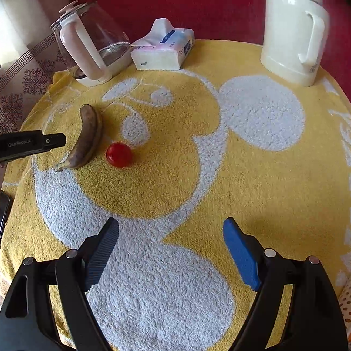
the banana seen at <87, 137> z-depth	19.4 cm.
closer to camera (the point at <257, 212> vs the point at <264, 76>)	The point at <257, 212>.
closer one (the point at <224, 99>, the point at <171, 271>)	The point at <171, 271>.
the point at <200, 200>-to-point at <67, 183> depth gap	3.6 cm.
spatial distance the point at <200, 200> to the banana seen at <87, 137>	16.1 cm.
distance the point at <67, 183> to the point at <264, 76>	36.0 cm.
